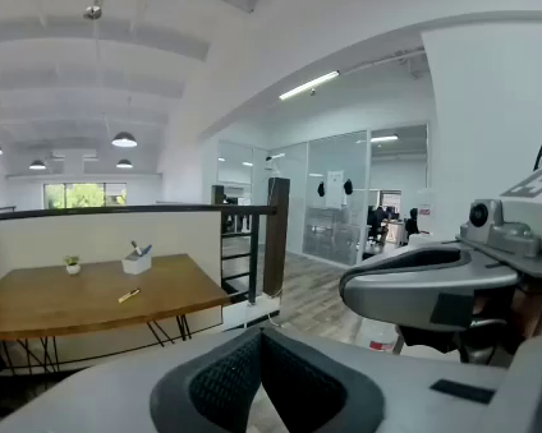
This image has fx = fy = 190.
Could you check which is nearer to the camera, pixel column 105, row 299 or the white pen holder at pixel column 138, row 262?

Pixel column 105, row 299.

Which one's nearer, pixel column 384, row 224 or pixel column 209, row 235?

Pixel column 209, row 235.

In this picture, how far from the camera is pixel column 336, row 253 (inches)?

134.1 inches.

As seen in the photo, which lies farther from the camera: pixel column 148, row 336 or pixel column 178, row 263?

Pixel column 148, row 336.

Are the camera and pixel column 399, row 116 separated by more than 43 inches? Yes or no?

Yes.

